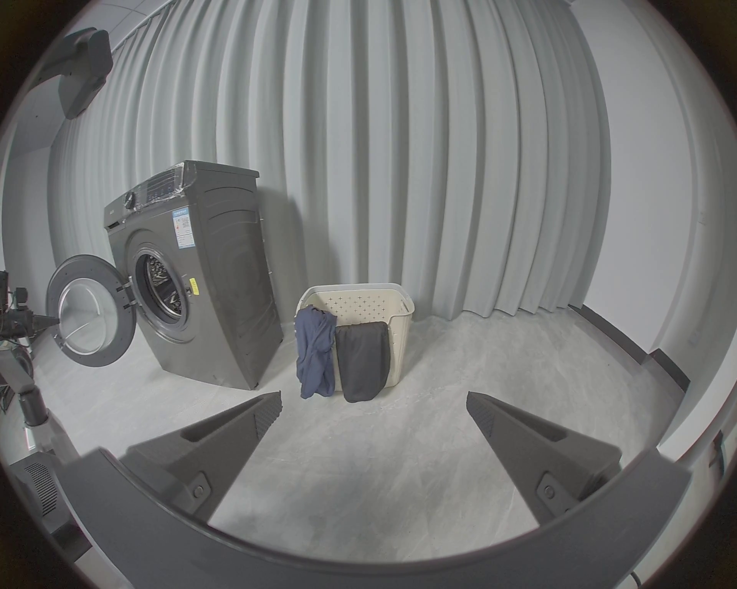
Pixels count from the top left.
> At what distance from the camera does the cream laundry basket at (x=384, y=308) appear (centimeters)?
About 85.0 centimeters.
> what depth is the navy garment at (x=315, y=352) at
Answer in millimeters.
About 536 millimeters.
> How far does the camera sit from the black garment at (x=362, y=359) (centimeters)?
About 59.1 centimeters.
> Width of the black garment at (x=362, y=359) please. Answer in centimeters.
About 16.7 centimeters.
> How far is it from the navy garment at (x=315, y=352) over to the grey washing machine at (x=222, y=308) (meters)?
About 0.341 meters.
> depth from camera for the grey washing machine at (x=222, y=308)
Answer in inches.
About 21.7 inches.
